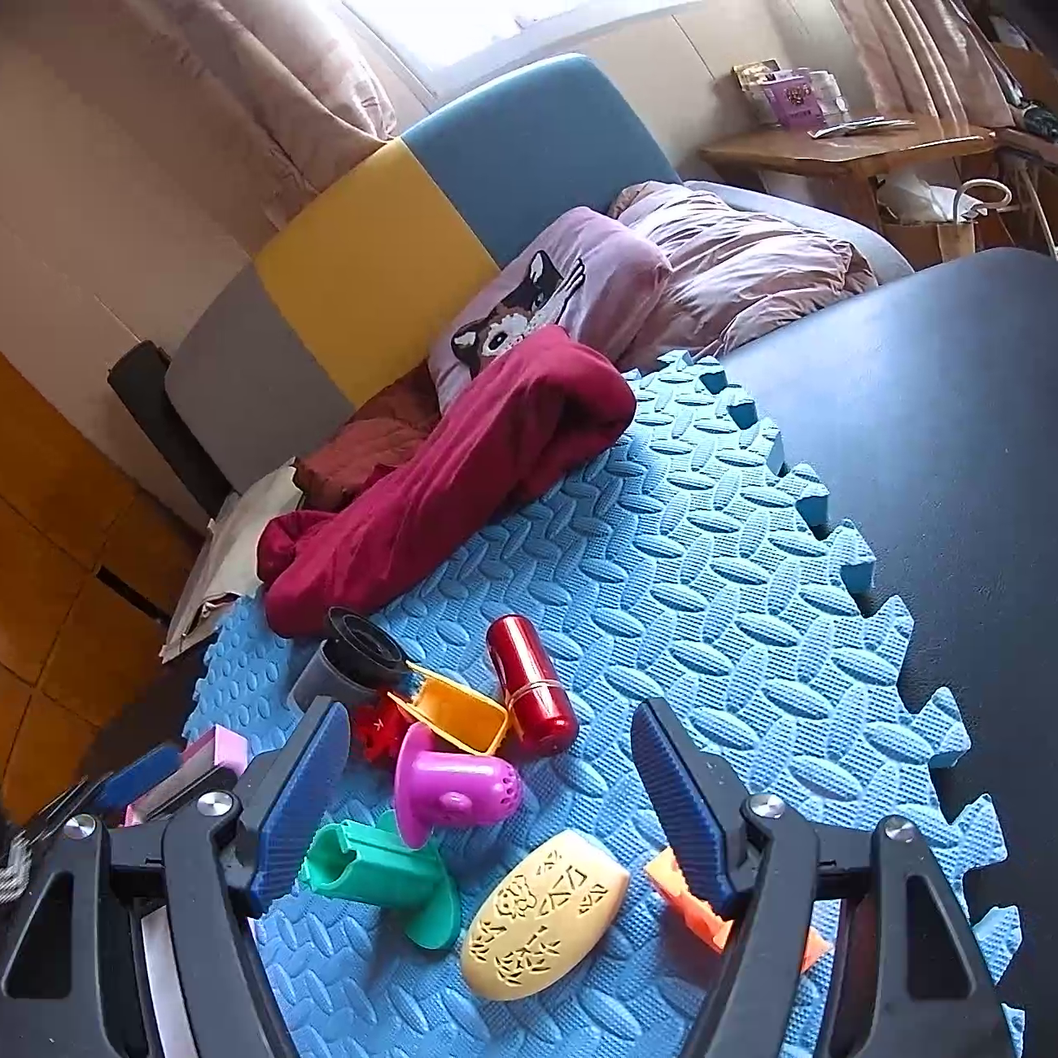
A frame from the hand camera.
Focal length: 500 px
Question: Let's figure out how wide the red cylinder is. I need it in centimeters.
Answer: 2.6 cm

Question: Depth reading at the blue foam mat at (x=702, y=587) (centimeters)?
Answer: 21.9 cm

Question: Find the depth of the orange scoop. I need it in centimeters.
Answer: 23.0 cm

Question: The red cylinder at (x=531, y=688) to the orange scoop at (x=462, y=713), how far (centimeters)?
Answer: 4.1 cm

